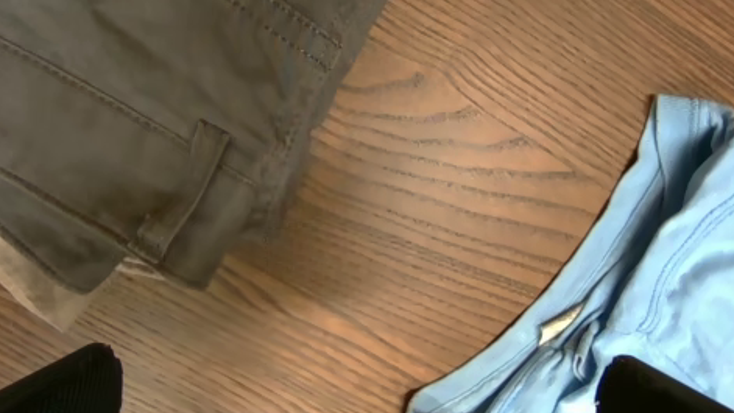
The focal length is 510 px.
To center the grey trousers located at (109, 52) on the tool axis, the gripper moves 8 cm to the left and 4 cm up.
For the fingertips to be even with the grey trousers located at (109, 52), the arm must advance 9 cm.
